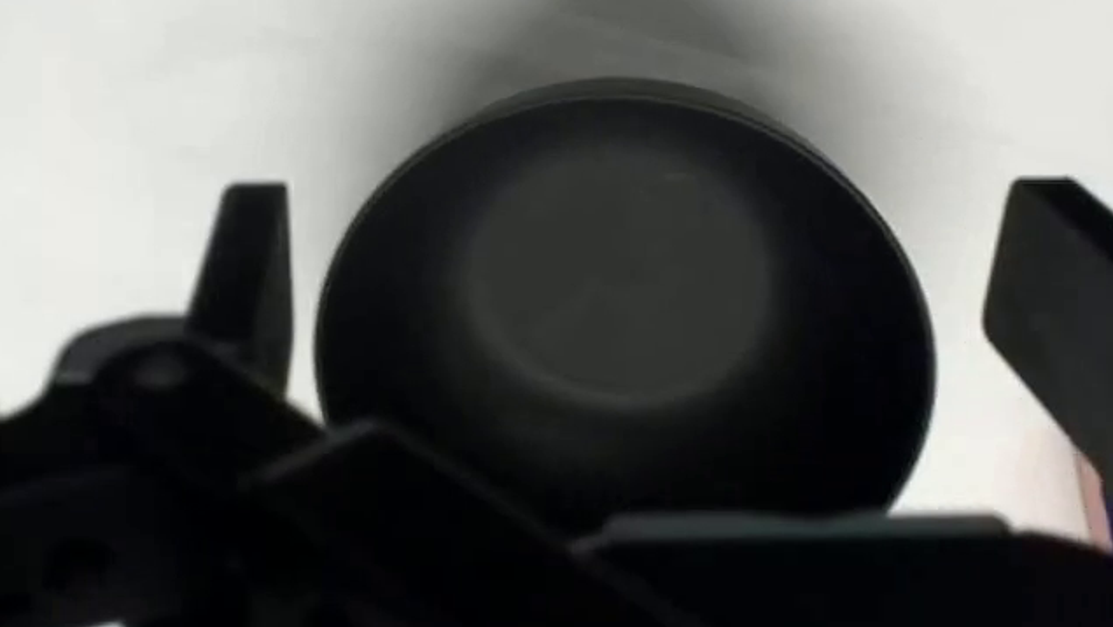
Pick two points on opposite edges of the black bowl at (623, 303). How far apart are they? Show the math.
True size ≈ 16.7 cm
Edges: (318, 323), (915, 284)
Size in the image = √((915 − 318)² + (323 − 284)²) = 598 px
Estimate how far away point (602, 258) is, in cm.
42.7
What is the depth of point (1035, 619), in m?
0.09
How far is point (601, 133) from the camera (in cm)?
41.3
